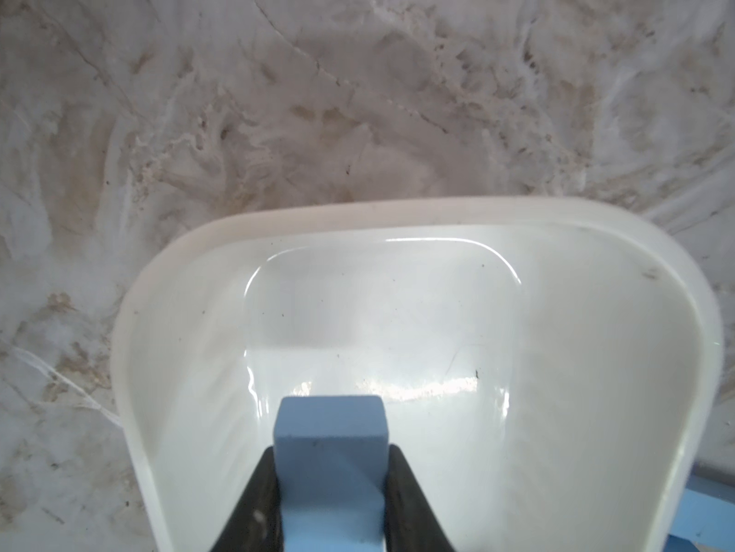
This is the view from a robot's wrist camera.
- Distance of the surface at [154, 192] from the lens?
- roughly 5.1 inches
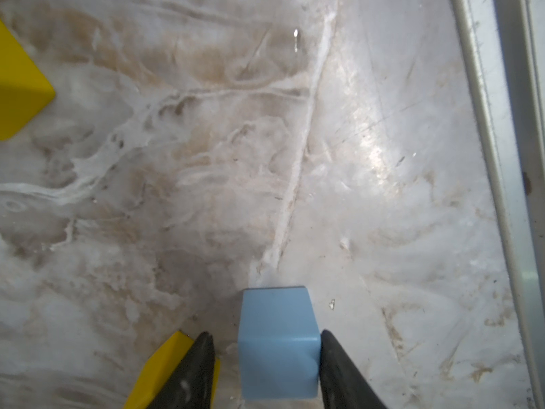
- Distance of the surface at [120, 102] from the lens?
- roughly 3.3 inches
